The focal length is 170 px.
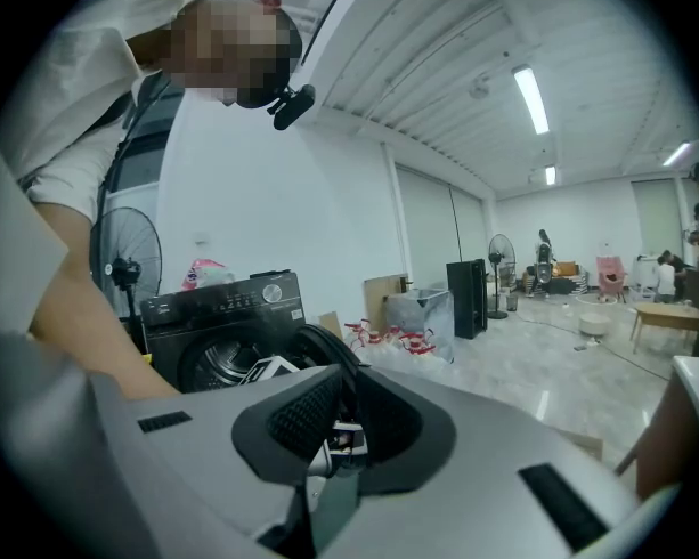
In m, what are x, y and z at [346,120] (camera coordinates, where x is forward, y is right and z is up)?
(1.606, -0.048, 1.851)

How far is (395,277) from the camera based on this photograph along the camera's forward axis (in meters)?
1.935

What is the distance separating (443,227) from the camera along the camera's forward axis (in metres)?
2.926

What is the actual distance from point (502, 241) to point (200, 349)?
13.209ft

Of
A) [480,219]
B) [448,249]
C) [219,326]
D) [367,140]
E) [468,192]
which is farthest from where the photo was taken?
[480,219]

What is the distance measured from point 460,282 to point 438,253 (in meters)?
0.786

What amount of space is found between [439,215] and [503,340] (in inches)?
91.81

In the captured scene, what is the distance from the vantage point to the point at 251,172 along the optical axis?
49.10 inches

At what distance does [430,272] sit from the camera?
8.732 feet

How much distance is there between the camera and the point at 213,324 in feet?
1.615

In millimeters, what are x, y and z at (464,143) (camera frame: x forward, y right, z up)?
(2147, 1928, 2304)

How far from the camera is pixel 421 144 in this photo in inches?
88.38

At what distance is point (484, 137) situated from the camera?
191.2 cm

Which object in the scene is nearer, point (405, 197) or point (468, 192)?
point (405, 197)

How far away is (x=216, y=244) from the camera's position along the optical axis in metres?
1.143

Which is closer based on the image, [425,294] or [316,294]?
[316,294]

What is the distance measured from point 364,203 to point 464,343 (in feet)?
7.161

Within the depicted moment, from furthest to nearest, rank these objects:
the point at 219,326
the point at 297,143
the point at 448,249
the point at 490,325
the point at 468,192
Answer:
the point at 468,192 > the point at 448,249 > the point at 490,325 > the point at 297,143 > the point at 219,326

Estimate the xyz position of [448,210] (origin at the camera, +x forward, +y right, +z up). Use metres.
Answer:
(3.083, 1.994, 1.395)

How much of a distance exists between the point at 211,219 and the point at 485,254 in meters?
5.508

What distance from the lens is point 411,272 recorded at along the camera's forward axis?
2072 millimetres

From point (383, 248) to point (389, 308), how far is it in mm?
676

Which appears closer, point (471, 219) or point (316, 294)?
point (316, 294)
